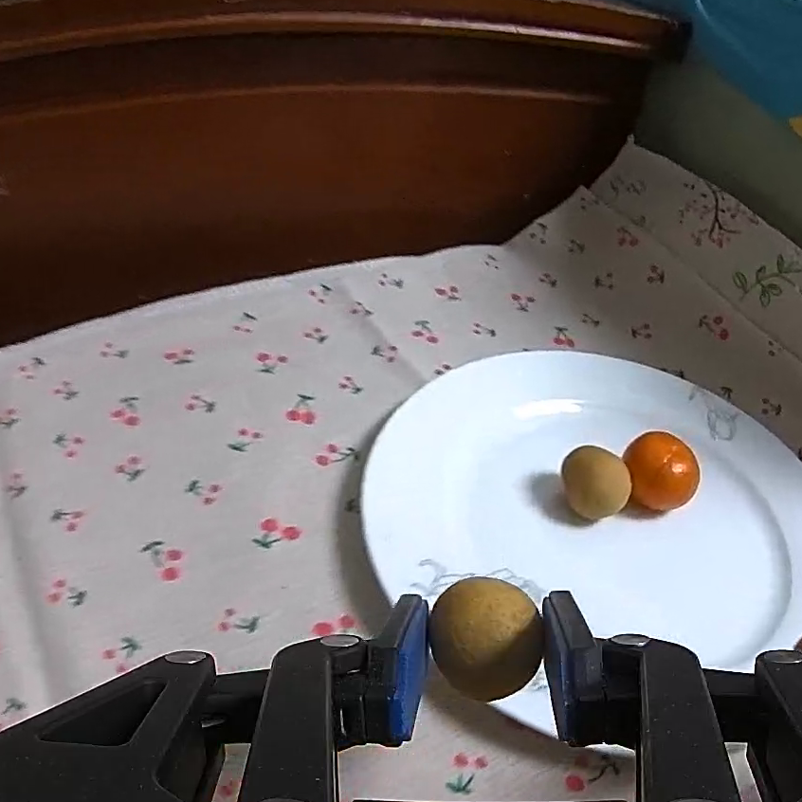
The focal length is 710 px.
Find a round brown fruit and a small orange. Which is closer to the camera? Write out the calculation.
Round brown fruit: pixel (482, 625), depth ≈ 13.9 cm
Small orange: pixel (661, 463), depth ≈ 27.4 cm
Comparison: 13.9 < 27.4
Answer: round brown fruit
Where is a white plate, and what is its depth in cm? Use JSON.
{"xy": [739, 570], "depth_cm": 27.1}
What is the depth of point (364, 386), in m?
0.32
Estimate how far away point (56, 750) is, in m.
0.06
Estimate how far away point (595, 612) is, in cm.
24.5
